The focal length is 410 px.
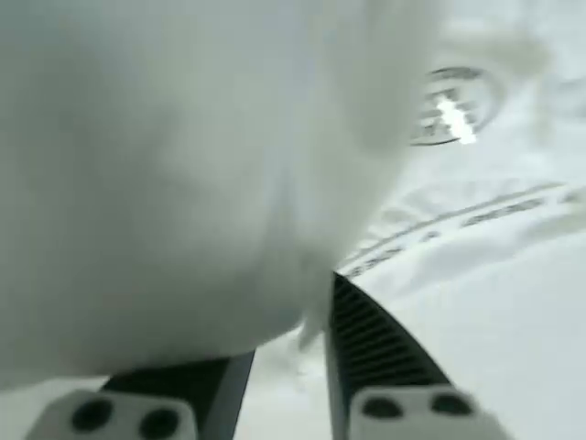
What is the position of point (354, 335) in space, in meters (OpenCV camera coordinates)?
(0.018, 0.032, 0.110)

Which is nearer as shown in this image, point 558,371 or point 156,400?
point 156,400

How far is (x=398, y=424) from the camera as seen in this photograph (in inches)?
3.04

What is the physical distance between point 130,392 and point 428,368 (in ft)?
0.219

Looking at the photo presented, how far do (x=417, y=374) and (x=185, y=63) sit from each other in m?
0.108

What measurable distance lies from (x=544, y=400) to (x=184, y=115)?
182 mm

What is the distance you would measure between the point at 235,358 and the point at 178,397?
0.022 meters

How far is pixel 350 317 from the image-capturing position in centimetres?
11.8

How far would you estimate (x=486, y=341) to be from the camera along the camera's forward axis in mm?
165

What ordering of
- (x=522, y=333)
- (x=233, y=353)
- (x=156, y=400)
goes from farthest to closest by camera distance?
(x=522, y=333)
(x=233, y=353)
(x=156, y=400)

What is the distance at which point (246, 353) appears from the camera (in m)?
0.120

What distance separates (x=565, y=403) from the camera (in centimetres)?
17.5

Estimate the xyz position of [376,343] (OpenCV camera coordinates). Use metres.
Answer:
(0.023, 0.033, 0.107)

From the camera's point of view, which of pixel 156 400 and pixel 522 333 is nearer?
pixel 156 400

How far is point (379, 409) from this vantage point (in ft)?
0.276

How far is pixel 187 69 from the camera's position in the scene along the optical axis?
0.424 ft

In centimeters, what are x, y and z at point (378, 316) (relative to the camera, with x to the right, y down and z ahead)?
(2.5, 2.9, 11.7)

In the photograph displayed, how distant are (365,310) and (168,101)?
8.7cm

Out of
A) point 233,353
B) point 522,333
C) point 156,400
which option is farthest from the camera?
point 522,333

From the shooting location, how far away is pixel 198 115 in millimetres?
132

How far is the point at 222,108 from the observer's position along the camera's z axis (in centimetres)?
13.4

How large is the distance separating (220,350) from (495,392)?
0.126 meters
